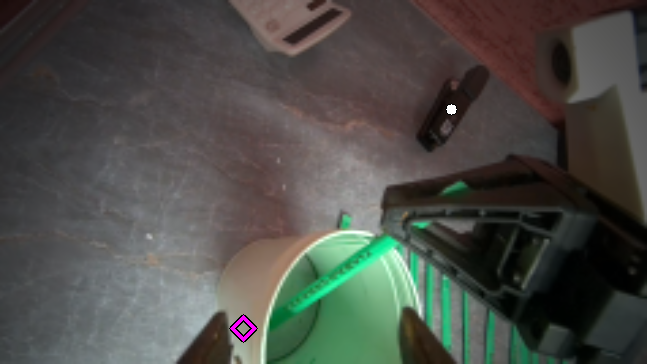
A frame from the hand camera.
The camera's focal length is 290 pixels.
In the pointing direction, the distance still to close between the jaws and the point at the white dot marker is 345 millimeters.
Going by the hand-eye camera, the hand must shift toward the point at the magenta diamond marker down.
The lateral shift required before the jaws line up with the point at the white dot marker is 200 millimeters to the right.
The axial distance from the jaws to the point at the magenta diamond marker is 44 millimeters.
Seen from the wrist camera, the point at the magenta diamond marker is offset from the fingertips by 40 millimeters to the left.
